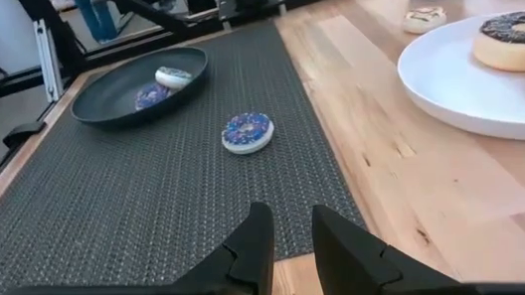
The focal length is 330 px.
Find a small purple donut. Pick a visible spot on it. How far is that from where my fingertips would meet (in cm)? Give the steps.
Where the fingertips would meet: at (293, 217), depth ≈ 10.9 cm
Small purple donut: at (153, 93), depth ≈ 41.7 cm
Forward = object depth − fingertip depth = 41.7 − 10.9 = 30.8 cm
Right of the fingertips ≈ -14.9 cm
Down from the fingertips ≈ -10.6 cm
Straight-line distance = √(forward² + right² + down²) = √(30.8² + (-14.9)² + (-10.6)²) = 35.8 cm
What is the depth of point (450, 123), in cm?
25.7
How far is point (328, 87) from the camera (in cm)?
35.5
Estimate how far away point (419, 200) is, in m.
0.22
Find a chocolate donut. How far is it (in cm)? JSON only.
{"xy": [497, 29], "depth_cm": 29.9}
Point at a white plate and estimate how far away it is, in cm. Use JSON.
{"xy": [497, 103], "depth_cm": 26.3}
